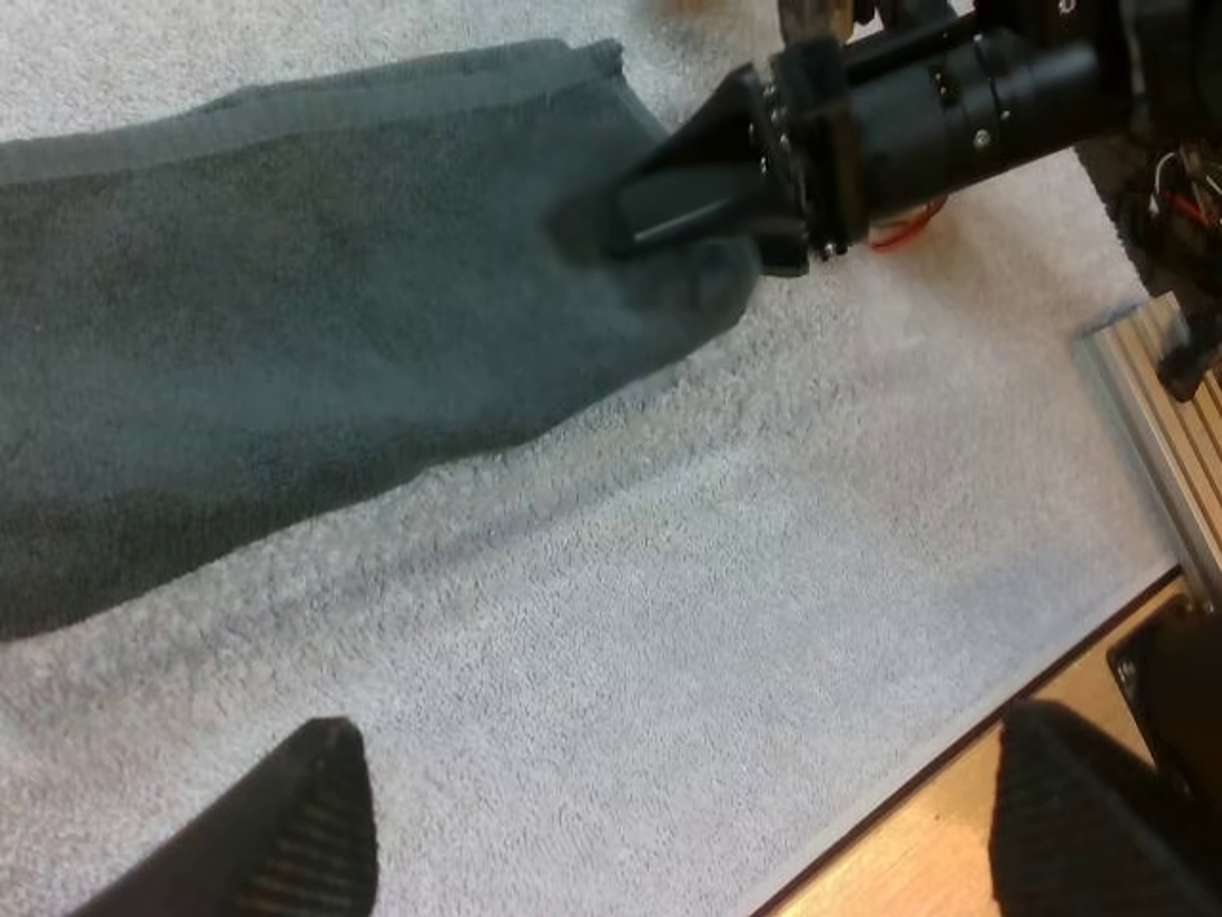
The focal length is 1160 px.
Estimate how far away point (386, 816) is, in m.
0.342
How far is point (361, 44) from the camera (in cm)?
41.2
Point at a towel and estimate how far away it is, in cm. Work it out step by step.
Position in the image: (287, 297)
Edges: (234, 96), (391, 486)
Size in pixels = sqrt((391 - 234)^2 + (486 - 96)^2) = 420 px
Physical size: about 13.6 cm
Depth = focal length * physical size / size in pixels = 1160 * 13.6 / 420 = 37.6 cm
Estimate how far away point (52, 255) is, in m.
0.330
